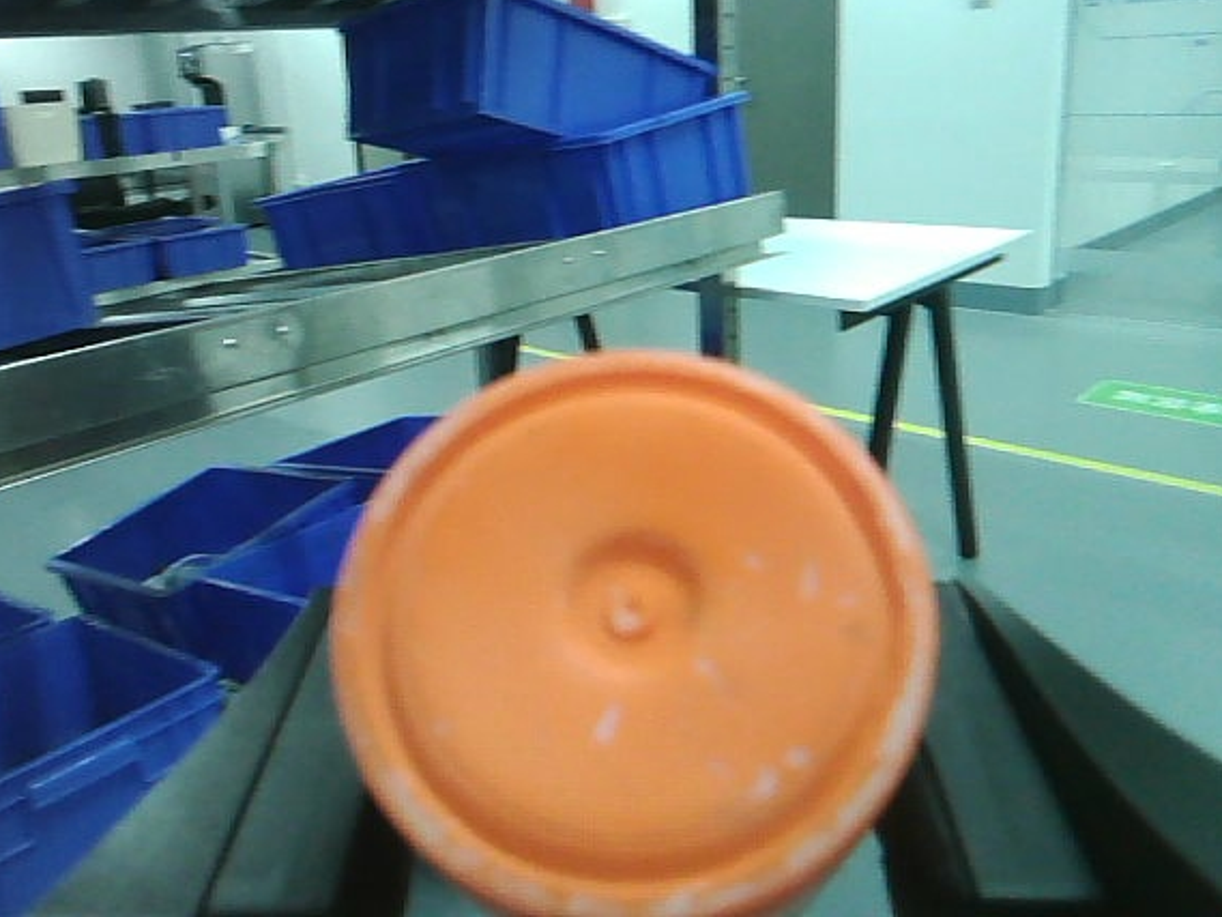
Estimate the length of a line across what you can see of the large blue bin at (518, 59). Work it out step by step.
Real span ≈ 45.4 cm
Edge pixels: (351, 77), (661, 45)
Span in pixels = sqrt((661 - 351)^2 + (77 - 45)^2) = 312 px
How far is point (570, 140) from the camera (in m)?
1.30
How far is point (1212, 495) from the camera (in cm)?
337.8
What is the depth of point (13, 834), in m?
1.19
